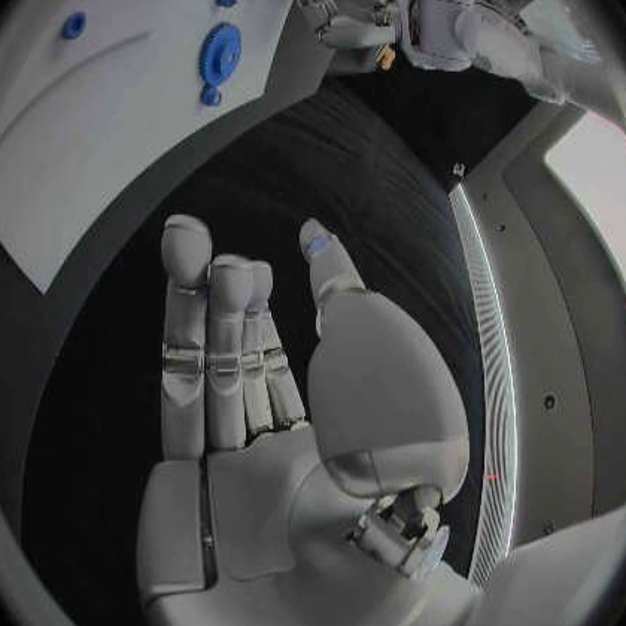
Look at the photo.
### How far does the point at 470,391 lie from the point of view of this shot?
approximately 1.18 m

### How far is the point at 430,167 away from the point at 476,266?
approximately 1.32 m

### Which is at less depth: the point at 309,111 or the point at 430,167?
the point at 309,111

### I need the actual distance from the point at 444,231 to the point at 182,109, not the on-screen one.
approximately 2.19 m

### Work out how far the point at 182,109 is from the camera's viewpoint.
approximately 0.15 m

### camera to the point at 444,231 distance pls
approximately 1.70 m

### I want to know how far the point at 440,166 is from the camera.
approximately 2.10 m

